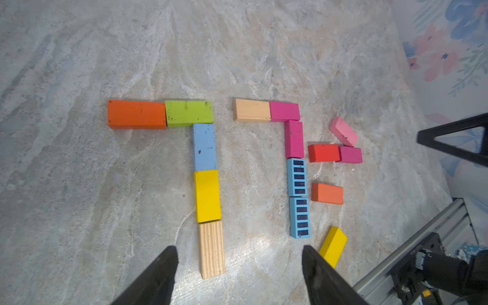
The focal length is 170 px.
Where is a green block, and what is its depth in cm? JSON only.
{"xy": [189, 112], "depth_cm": 22.8}
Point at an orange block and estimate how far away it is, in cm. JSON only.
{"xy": [136, 114], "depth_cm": 20.5}
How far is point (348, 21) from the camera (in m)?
0.43
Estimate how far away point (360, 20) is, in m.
0.45
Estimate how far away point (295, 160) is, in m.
0.28
